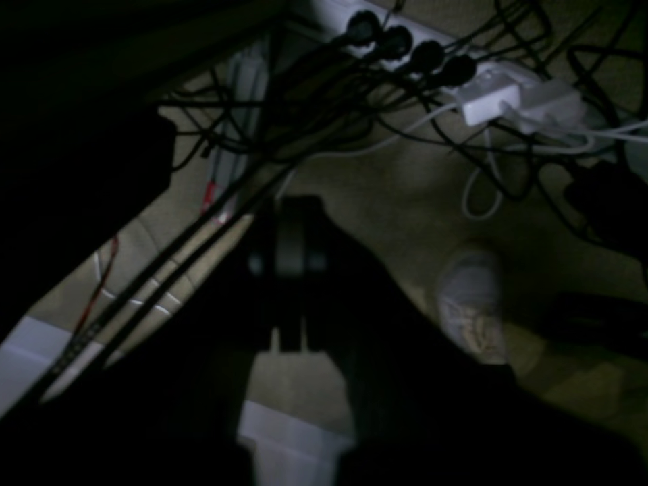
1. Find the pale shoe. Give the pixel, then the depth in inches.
<470, 304>, 31 inches
